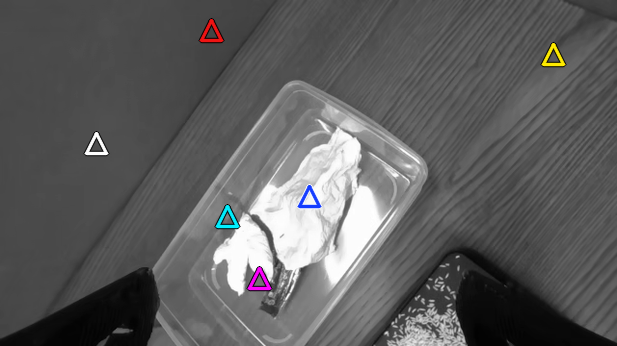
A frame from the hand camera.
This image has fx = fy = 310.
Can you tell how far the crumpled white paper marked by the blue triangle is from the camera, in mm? about 378 mm
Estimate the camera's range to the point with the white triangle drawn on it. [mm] about 422 mm
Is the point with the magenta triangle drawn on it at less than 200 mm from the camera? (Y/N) N
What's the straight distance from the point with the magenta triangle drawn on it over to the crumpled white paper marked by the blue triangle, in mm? about 145 mm
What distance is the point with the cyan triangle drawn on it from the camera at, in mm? about 448 mm
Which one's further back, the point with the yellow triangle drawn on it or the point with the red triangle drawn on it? the point with the red triangle drawn on it
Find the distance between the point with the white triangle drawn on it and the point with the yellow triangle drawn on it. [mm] about 591 mm
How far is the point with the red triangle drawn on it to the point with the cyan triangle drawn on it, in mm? about 274 mm
